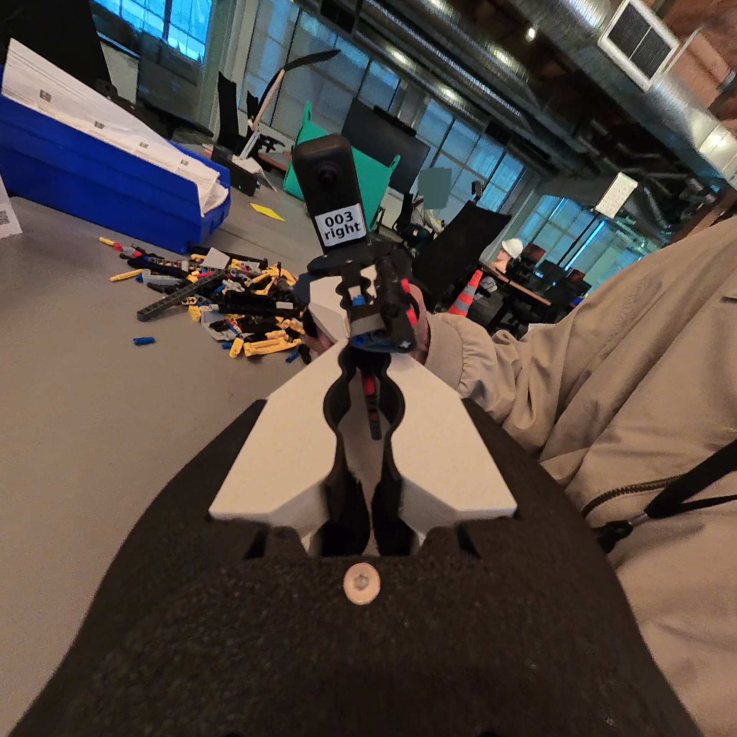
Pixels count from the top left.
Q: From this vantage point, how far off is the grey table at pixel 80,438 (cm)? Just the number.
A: 19.2
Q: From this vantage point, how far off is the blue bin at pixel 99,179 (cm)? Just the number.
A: 37.0
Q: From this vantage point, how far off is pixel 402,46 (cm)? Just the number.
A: 450.4
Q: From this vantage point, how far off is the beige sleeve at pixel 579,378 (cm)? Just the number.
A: 38.4
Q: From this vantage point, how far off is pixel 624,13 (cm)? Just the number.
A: 252.4
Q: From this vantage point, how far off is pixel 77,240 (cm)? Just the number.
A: 35.4
